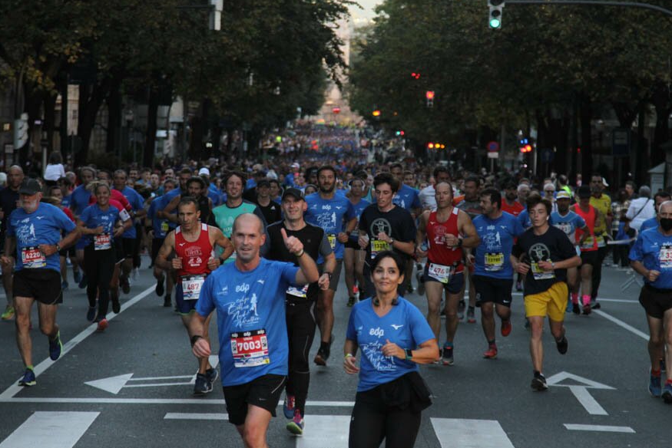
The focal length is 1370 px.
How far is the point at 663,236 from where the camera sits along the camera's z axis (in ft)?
40.4

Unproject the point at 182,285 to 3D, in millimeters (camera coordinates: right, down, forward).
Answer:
(-1365, 549, 12188)

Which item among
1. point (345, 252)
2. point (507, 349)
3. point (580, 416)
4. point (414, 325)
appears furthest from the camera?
point (345, 252)

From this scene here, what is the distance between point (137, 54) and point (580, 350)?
2380 centimetres

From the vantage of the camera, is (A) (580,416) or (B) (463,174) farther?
(B) (463,174)

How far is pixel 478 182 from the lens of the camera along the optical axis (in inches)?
725

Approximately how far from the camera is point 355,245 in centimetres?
1755

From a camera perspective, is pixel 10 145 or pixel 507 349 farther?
pixel 10 145

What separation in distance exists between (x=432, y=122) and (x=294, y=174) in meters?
36.0

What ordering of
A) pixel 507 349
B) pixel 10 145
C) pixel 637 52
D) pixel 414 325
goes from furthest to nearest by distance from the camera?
pixel 10 145
pixel 637 52
pixel 507 349
pixel 414 325

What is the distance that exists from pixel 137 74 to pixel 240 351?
3817 cm

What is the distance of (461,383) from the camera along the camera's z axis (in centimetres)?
1276

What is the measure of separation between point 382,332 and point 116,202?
1022 cm

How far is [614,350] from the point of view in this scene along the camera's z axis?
1535 cm

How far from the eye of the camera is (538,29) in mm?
39095

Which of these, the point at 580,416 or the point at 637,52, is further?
the point at 637,52

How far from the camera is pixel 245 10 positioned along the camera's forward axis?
145ft

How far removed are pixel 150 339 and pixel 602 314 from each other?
697 cm

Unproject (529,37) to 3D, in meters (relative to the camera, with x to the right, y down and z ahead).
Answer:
(5.68, -5.46, 40.34)

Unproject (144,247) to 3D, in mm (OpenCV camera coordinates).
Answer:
(-4356, 531, 31129)

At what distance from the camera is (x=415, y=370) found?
23.9ft

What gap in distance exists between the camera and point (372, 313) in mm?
7410

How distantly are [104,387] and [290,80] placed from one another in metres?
43.6
